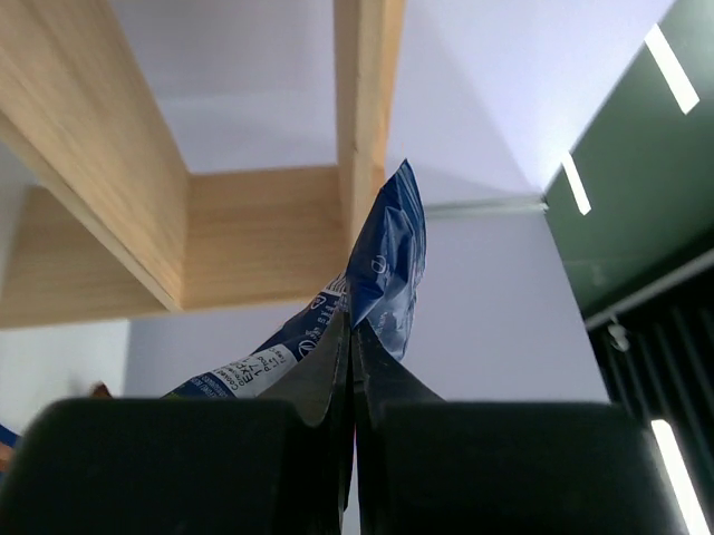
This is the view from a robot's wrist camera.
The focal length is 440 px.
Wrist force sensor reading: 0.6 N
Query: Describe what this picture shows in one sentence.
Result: A dark gripper holds a crinkled blue plastic wrapper with white printing, with light wooden shelving and a pale wall behind it.
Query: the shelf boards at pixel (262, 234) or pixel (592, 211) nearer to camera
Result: Between the shelf boards at pixel (262, 234) and pixel (592, 211), the one that comes first in depth is the shelf boards at pixel (262, 234).
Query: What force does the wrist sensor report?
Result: 0.6 N
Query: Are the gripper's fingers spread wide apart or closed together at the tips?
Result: The fingers are closed together at the tips.
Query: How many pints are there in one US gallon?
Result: 8 pints
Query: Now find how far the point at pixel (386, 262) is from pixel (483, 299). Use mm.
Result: The real-world distance between pixel (483, 299) and the point at pixel (386, 262) is approximately 867 millimeters.
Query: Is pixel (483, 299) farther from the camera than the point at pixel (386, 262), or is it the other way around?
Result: Between pixel (483, 299) and the point at pixel (386, 262), the more distant from the lens is pixel (483, 299).
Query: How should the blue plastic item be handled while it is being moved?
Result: Keep a steady, gentle grip on it so the thin plastic doesn't slip or tear.
